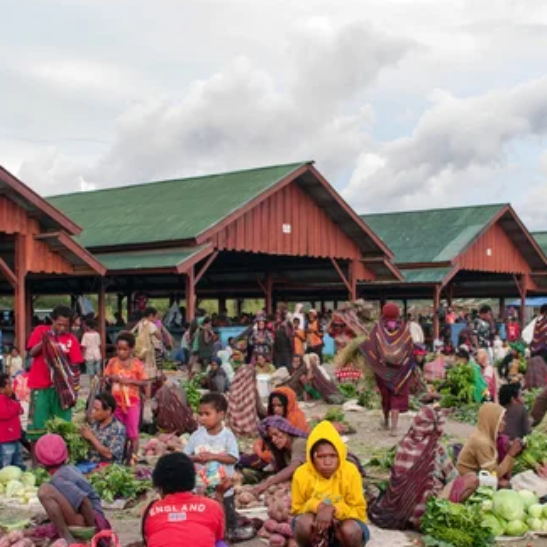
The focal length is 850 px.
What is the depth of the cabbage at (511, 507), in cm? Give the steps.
Opposite edges: (492, 506), (525, 506)
Physical span ≈ 27.2 cm
Apparent span = 525 - 492 = 33 px
Depth = focal length × physical span / apparent span = 850 × 27.2 / 33 = 700.6 cm
